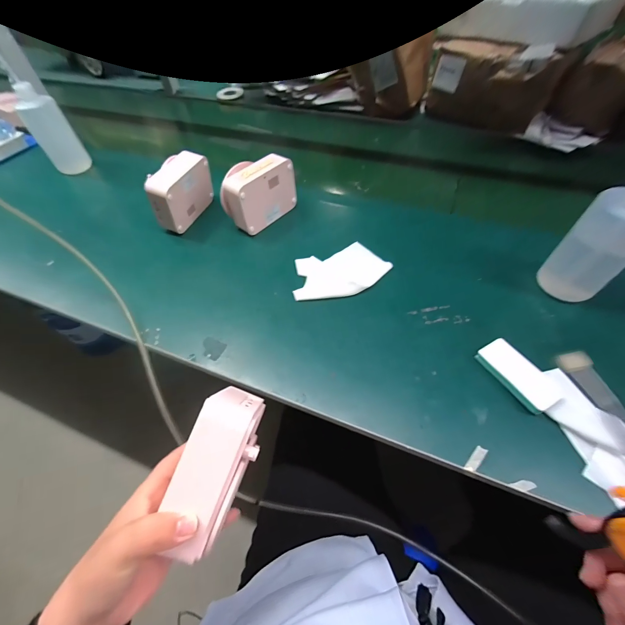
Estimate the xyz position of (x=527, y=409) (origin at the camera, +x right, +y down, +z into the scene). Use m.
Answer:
(0.249, 0.112, 0.342)

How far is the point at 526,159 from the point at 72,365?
6.024 ft

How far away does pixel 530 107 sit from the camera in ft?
2.215

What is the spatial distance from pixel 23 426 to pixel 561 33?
1958 millimetres

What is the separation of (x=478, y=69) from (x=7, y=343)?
1.865 meters

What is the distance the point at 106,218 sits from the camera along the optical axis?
615 millimetres

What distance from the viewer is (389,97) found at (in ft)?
2.599

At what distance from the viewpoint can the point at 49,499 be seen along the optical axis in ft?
3.530

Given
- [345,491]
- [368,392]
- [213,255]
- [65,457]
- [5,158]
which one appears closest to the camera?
[368,392]

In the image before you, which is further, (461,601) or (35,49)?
(35,49)

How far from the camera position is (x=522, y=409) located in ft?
1.133

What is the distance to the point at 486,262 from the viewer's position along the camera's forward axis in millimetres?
483

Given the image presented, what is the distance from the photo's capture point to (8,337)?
122.3 cm

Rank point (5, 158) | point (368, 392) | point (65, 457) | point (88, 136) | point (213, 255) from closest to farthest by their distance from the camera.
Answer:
1. point (368, 392)
2. point (213, 255)
3. point (5, 158)
4. point (65, 457)
5. point (88, 136)

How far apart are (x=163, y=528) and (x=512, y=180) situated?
3.195ft

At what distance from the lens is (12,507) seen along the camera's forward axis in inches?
38.90

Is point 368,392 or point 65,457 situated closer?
point 368,392

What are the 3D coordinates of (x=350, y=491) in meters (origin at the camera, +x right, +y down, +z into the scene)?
(0.061, 0.290, 0.477)

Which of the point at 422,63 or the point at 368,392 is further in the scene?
the point at 422,63

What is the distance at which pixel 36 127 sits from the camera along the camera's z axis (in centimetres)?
60.6

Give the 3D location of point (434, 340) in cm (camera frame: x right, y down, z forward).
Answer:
(16.7, 3.8, 40.6)

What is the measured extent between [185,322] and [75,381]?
1313 mm

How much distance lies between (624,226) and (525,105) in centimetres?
50.7
